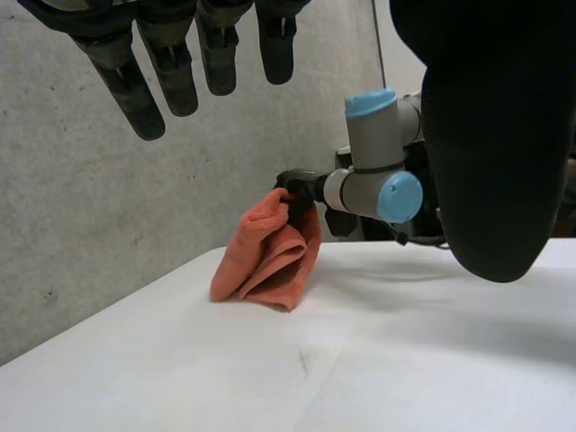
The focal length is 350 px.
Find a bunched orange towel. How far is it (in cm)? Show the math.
Position in the image: (265, 256)
Opposite edges: (233, 237), (310, 274)
Size in the image = √((310 − 233)² + (274 − 237)²) = 85 px
True size ≈ 14.4 cm
Distance from the camera = focal length × true size ÷ size in the image = 350 × 14.4 ÷ 85 = 59.3 cm
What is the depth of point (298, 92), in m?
1.51
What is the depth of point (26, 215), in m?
0.62
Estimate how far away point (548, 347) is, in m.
0.36
